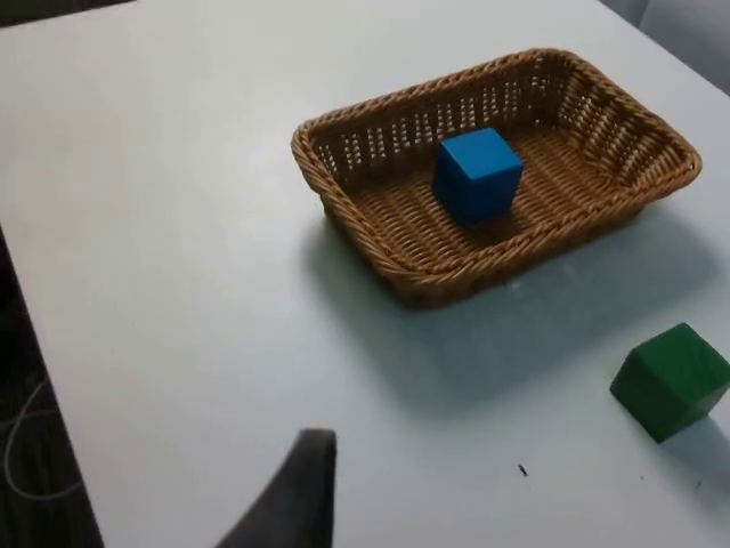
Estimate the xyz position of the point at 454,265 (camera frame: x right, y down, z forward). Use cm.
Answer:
(6.1, -1.9, 46.5)

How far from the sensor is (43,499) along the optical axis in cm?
106.7

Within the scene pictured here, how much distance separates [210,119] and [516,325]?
13.70 inches

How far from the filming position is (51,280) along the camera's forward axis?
528mm

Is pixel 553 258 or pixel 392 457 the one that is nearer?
pixel 392 457

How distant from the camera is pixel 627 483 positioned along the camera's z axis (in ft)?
1.483

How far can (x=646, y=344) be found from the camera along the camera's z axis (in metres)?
0.461

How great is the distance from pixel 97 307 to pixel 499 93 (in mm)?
394

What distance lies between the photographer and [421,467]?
0.450 metres

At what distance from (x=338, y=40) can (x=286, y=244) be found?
30.4cm

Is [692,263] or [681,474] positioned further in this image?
[692,263]

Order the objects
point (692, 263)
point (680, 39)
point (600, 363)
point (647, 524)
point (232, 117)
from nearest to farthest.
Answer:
point (647, 524), point (600, 363), point (692, 263), point (232, 117), point (680, 39)

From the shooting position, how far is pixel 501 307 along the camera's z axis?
53.8cm

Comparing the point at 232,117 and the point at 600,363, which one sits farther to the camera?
the point at 232,117

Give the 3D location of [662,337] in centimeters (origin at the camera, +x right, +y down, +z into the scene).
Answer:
(19.8, 2.9, 46.5)

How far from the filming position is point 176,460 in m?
0.443

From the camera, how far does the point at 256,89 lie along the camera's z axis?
693 mm

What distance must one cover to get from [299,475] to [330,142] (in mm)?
497

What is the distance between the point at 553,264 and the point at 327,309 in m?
0.191

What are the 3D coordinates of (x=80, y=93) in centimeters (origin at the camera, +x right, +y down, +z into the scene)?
(-27.1, -19.2, 67.2)

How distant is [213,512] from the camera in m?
0.424

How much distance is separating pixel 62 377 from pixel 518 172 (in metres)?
0.370

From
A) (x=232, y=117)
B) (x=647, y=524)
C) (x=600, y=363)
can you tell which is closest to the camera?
(x=647, y=524)
